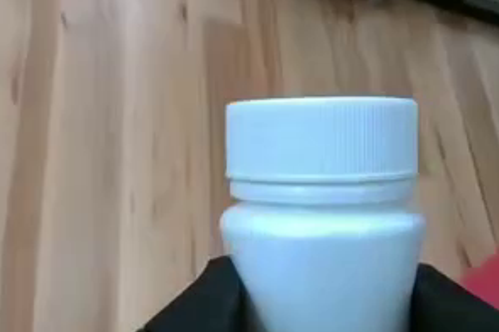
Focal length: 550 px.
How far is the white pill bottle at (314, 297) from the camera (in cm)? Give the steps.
True span ≈ 2.8 cm
Endpoints: (247, 297), (410, 297)
Span in pixels = 410 − 247 = 163 px
Distance from the camera = focal length × true span / span in pixels = 550 × 2.8 / 163 = 9.4 cm
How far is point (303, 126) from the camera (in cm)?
8.9
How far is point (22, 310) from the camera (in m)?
0.28
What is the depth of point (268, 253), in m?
0.09
